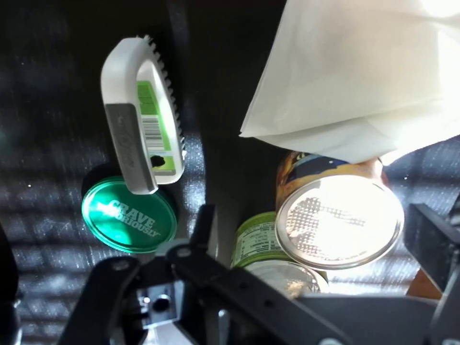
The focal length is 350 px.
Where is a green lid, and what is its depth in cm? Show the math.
Location: (131, 221)
Edges: (83, 199), (175, 233)
Size in pixels = √((175 − 83)² + (233 − 199)²) = 98 px
True size ≈ 8.7 cm
Distance = focal length × true size / size in pixels = 350 × 8.7 / 98 = 31.1 cm
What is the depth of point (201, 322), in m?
0.102
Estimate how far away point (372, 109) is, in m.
0.243
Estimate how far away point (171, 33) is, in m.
0.240
